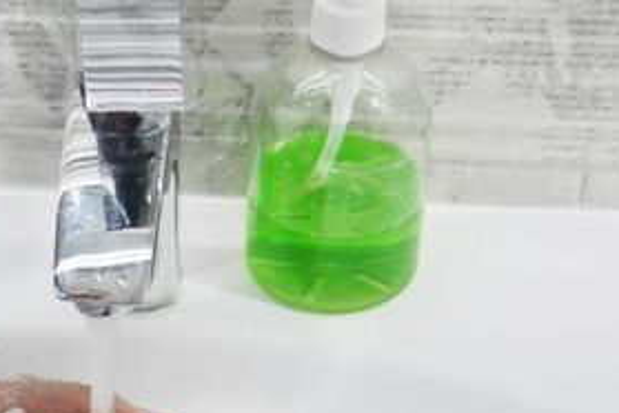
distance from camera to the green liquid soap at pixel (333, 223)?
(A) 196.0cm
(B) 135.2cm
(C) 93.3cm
(B)
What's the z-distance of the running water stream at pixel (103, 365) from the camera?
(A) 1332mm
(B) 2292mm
(A)
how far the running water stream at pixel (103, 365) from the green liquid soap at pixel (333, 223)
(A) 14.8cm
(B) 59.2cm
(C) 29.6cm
(A)
